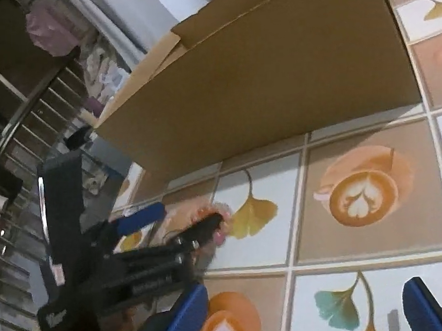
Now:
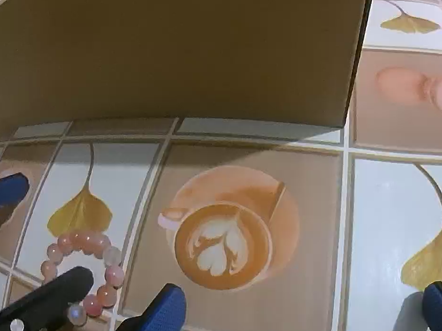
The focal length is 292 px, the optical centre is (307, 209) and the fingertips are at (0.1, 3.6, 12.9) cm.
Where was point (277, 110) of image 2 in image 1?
[373, 104]
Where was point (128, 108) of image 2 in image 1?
[267, 137]
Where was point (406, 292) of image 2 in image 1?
out of view
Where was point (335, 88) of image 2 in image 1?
[403, 78]
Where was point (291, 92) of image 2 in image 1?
[376, 89]
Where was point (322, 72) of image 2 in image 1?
[388, 69]
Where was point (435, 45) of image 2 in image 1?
out of view
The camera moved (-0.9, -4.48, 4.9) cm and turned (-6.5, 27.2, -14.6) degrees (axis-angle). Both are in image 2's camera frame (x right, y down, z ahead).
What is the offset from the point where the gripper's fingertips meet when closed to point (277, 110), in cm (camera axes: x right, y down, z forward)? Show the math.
Same point in image 1: (373, 104)
Lens distortion: too large to triangulate
Depth ≈ 14.1 cm
Right of the camera ≈ -1.5 cm
Down from the camera ≈ -5.0 cm
From the fingertips = (right, down, depth) - fingertips = (-1.5, -5.0, 14.1) - (0.1, 3.6, 12.9) = (-1.6, -8.6, 1.2) cm
Between the fingers? no
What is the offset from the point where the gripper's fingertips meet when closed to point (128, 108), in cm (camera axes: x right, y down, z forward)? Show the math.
Same point in image 1: (267, 137)
Lens distortion: too large to triangulate
Depth ≈ 14.3 cm
Right of the camera ≈ -10.6 cm
Down from the camera ≈ -6.0 cm
From the fingertips = (right, down, depth) - fingertips = (-10.6, -6.0, 14.3) - (0.1, 3.6, 12.9) = (-10.7, -9.6, 1.4) cm
Between the fingers? no
